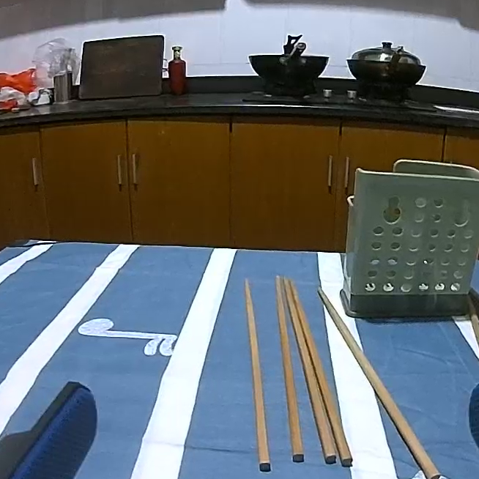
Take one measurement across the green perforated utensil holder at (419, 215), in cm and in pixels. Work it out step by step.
Physical span ≈ 15.6 cm
Edges: (412, 316), (424, 161)
Span in pixels = √((424 - 412)² + (316 - 161)²) = 155 px
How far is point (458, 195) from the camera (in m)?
0.381
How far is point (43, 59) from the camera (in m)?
1.807
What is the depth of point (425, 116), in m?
1.447
